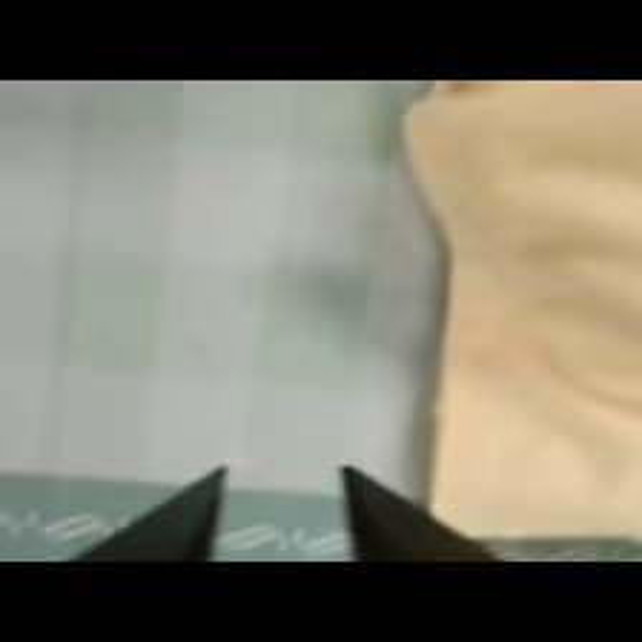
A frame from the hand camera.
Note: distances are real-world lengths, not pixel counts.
The direct distance between the point at column 262, row 454 and the point at column 133, row 520 works out to 60 mm.
The camera sees the point at column 557, row 164 at a depth of 259 mm.
The camera sees the point at column 58, row 442 at a depth of 264 mm.
Measured from the camera, the point at column 262, row 454 is 275 mm away.
The point at column 133, row 520 appears at a camera distance of 272 mm.
The point at column 545, row 508 lies at roughly 280 mm from the camera.
Measured in 3D, the distance from the point at column 58, row 442 to the point at column 545, row 508 is 205 mm.
The distance between the camera and the point at column 460, row 439 comes out to 278 mm.
